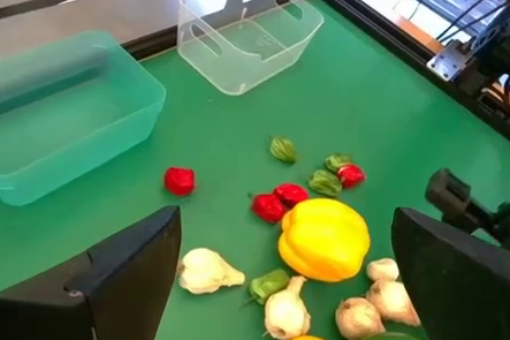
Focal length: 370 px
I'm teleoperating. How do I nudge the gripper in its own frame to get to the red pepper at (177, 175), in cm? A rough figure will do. left: 8 / down: 9 / forward: 27
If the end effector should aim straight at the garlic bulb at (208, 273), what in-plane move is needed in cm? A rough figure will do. left: 4 / down: 16
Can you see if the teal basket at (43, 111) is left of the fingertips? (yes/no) Yes
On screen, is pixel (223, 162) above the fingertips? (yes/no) Yes
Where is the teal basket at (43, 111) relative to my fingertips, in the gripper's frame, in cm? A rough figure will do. left: 23 / down: 3 / forward: 30
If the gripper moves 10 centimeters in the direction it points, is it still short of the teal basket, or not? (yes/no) Yes
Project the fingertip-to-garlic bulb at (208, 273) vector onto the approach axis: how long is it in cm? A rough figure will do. 18
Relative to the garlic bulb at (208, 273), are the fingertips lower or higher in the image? Higher
